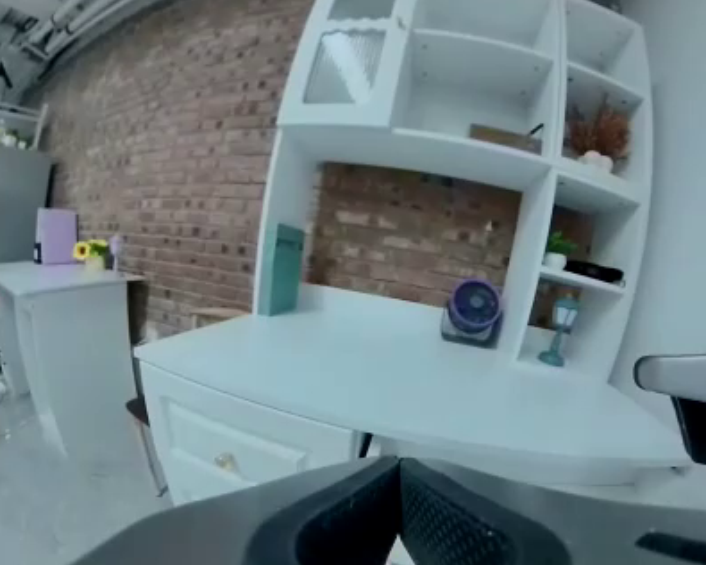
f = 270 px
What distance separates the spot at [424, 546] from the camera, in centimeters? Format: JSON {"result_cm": 7}
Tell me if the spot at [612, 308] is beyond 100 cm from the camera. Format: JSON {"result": false}
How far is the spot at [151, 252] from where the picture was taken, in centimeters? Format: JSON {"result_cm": 121}
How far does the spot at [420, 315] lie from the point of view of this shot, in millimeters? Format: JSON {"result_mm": 839}
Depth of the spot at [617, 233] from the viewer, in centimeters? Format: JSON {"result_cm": 56}
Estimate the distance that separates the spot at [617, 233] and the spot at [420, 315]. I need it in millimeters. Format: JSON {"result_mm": 653}
